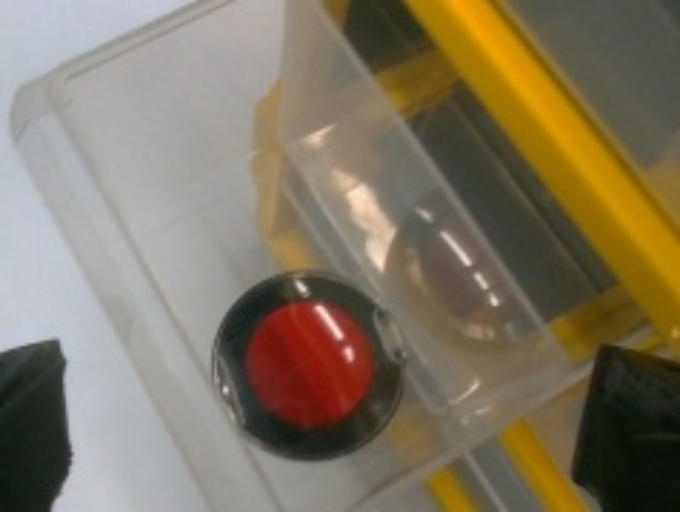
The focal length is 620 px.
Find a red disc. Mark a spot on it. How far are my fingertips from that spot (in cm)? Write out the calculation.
Where the fingertips would meet: pixel (308, 378), depth: about 11.2 cm
Red disc: pixel (307, 364), depth: about 19.2 cm
Forward = object depth - fingertip depth = 19.2 - 11.2 = 8.0 cm
Right of the fingertips: about 0.6 cm
Down from the fingertips: about 0.0 cm
Total distance = sqrt(forward^2 + right^2 + down^2) = sqrt(8.0^2 + 0.6^2 + 0.0^2) = 8.0 cm
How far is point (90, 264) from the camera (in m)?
0.135
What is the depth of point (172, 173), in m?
0.206
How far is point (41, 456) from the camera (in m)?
0.085
